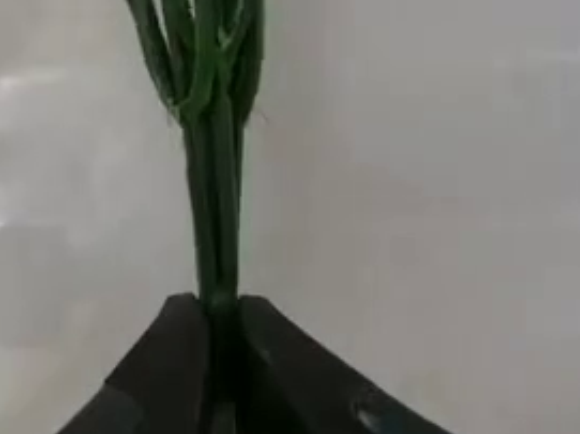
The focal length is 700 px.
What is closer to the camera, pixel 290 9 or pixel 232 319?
pixel 232 319

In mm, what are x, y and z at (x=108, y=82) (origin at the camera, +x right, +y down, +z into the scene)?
(-51, -38, 188)

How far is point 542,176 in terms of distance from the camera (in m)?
0.219

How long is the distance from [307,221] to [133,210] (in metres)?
0.050

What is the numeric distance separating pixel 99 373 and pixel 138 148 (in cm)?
6.5

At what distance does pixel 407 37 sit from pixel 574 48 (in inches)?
1.97

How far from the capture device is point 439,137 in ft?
0.694

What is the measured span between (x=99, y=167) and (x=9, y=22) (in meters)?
0.048

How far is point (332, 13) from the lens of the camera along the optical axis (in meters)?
0.203

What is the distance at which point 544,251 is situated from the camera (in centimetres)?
22.0

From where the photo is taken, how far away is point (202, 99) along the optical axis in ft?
0.350

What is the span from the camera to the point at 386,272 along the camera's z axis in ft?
0.686

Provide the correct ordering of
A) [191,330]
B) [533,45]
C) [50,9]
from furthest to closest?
[533,45], [50,9], [191,330]

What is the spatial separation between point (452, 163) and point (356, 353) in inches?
2.43

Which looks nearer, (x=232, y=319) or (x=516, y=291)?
(x=232, y=319)

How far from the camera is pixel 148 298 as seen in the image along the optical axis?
19.3 centimetres

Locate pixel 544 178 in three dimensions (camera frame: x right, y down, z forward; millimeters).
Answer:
(72, -11, 219)

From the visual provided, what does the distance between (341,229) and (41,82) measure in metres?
0.095

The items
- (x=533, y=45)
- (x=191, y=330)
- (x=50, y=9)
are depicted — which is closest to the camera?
(x=191, y=330)

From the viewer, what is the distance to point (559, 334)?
8.75 inches

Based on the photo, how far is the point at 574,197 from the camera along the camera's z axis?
0.728 feet

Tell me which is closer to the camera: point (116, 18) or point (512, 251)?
point (116, 18)

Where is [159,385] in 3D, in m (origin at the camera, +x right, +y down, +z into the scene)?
(-0.014, 0.018, 0.073)
